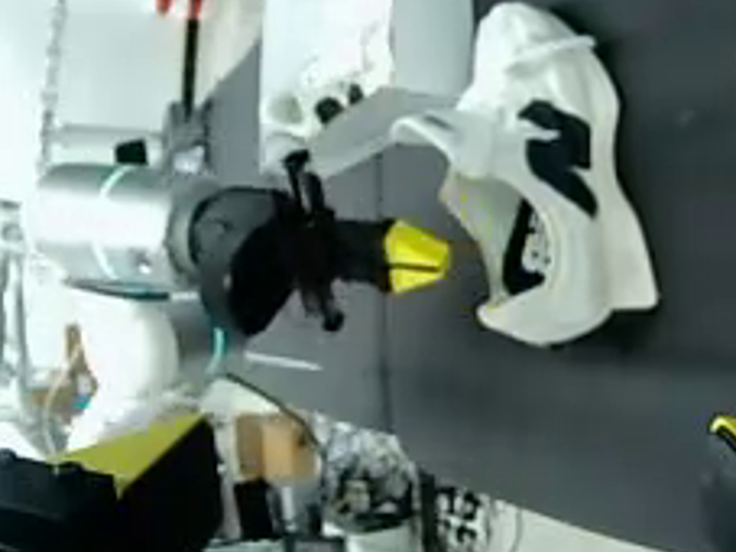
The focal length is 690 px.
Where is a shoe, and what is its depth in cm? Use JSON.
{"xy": [530, 134], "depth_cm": 48.5}
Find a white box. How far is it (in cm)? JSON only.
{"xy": [371, 4], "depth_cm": 85.8}
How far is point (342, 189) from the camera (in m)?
0.931
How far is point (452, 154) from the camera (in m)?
0.475
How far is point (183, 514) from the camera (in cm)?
10.2
